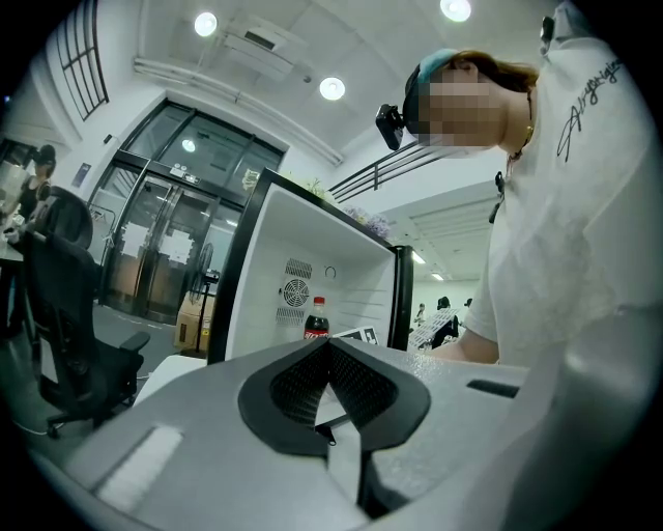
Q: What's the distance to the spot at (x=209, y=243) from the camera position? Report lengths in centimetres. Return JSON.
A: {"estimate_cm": 261.9}
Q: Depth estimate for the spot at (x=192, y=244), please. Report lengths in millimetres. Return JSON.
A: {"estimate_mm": 2413}
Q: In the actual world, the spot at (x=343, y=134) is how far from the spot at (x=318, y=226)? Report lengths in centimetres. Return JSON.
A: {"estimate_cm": 457.5}
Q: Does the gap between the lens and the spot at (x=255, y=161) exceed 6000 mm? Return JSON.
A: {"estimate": false}
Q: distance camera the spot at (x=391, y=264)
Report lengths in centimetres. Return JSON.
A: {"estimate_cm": 44.0}
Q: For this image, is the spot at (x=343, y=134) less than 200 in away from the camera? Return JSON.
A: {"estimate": true}
